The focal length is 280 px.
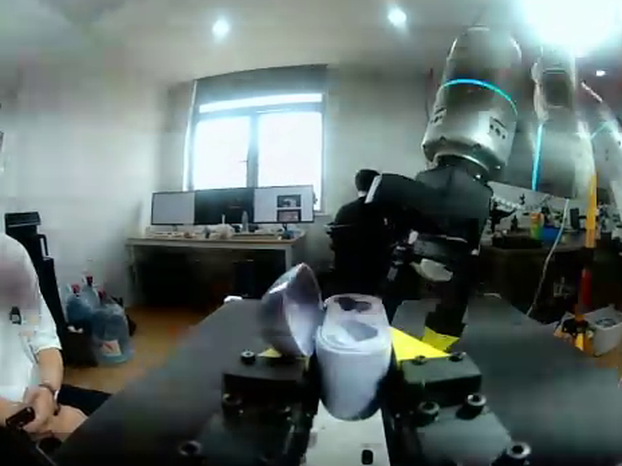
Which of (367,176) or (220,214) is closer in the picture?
(367,176)

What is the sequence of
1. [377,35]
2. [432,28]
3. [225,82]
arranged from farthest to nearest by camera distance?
[225,82], [377,35], [432,28]

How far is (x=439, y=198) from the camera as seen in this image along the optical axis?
220mm

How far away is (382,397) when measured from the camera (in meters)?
0.08

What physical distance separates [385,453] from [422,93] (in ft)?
10.40

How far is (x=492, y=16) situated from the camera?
147.8 cm

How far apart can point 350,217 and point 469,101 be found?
5.442 feet

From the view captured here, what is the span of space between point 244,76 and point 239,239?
1934mm

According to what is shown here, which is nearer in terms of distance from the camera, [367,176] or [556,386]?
[556,386]

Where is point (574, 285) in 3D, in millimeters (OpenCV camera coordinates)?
(1601, 355, 1149)

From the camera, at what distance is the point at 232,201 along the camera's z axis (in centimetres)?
260.2

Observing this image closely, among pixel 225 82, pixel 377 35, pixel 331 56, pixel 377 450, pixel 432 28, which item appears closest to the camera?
pixel 377 450

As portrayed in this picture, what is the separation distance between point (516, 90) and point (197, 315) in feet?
9.05

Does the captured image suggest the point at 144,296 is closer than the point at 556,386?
No

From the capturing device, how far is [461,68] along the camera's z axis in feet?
0.76

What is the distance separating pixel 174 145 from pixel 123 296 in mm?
1783

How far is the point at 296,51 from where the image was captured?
2.41 m

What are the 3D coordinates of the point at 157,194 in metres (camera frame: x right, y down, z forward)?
(-1.661, -0.388, 2.692)

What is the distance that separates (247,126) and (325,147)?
927 millimetres

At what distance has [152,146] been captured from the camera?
2704 millimetres

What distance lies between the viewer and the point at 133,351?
163.6 centimetres

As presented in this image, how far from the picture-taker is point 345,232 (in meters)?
1.75

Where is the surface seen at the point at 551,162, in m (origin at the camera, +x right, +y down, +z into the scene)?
(0.275, -0.082, 0.231)
